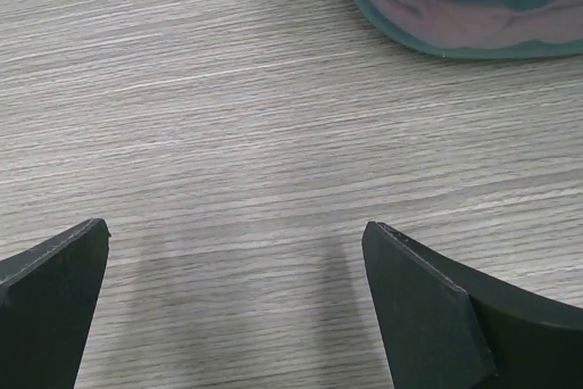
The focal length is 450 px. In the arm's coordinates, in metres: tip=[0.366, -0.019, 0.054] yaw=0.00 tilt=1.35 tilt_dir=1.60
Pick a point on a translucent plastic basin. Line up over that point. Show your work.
Translucent plastic basin: pixel (443, 10)
Going straight down, the gripper lands at: (242, 266)
Gap right in the image ≈ 0.081 m
Gap up in the image ≈ 0.083 m
Image right, in the arm's axes = (cos(yaw), sin(yaw)) = (cos(0.00), sin(0.00)) = (1.000, 0.000)
Image up, in the arm's axes = (-sin(yaw), cos(yaw)) = (0.000, 1.000)
Move = gap right · image right + gap up · image up = 0.081 · (1.000, 0.000) + 0.083 · (0.000, 1.000) = (0.081, 0.083) m
Target = tip + move = (0.366, -0.019) + (0.081, 0.083) = (0.447, 0.064) m
Distance to move = √(0.081² + 0.083²) = 0.116 m
Lined up before moving (within 0.02 m)? 0.116 ≥ 0.02, so no
